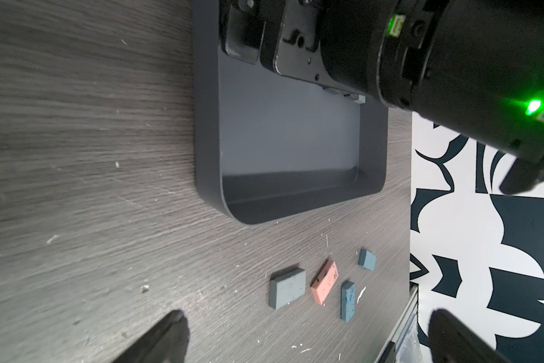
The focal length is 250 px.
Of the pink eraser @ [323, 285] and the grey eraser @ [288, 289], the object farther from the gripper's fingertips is the pink eraser.
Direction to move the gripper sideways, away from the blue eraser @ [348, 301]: left.
